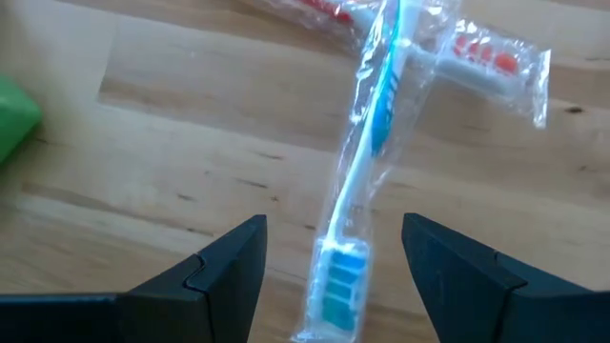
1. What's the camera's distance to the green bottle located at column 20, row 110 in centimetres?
12.3 cm
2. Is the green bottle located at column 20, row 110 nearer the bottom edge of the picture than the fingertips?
no
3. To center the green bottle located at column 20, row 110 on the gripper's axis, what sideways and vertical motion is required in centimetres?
12.8 cm to the left, 3.6 cm up
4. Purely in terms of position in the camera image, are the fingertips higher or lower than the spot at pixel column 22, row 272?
higher
